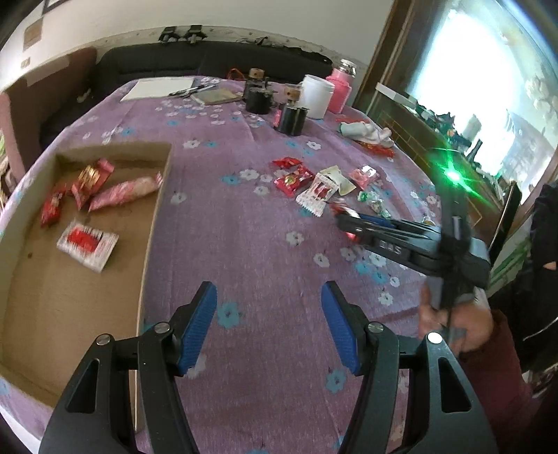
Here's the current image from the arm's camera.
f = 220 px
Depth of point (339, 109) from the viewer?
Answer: 57.3 centimeters.
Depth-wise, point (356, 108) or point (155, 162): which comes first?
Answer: Point (155, 162).
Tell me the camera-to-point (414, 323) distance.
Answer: 19.8 centimeters.
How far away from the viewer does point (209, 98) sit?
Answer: 43.8 centimeters.
